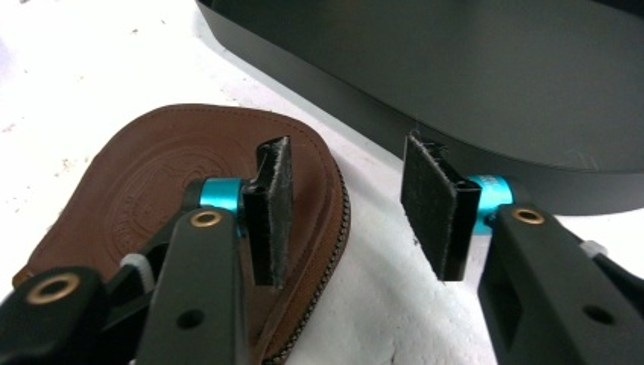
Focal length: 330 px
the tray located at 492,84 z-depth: 15.1 cm
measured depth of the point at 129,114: 19.1 cm
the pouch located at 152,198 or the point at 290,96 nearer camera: The pouch located at 152,198
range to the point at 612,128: 12.7 cm
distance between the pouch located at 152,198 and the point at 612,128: 17.6 cm
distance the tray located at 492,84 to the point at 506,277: 11.6 cm
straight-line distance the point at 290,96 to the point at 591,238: 13.9 cm
